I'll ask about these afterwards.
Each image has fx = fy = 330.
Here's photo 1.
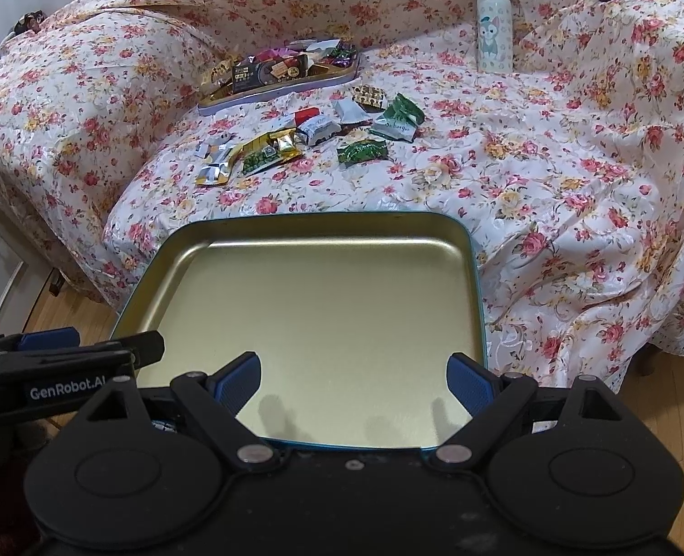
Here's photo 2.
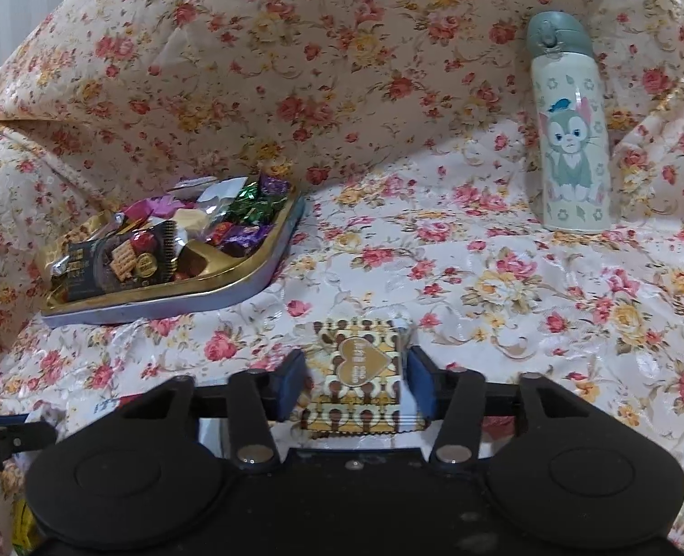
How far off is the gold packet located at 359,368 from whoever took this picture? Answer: About 13.0 centimeters.
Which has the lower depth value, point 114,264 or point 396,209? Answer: Point 114,264.
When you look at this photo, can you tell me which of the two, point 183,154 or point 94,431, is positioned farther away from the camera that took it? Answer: Point 183,154.
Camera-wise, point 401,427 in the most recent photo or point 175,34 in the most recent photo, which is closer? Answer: Point 401,427 in the most recent photo.
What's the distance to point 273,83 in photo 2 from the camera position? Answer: About 28.1 centimeters.
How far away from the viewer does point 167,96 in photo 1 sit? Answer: About 52.8 centimeters.
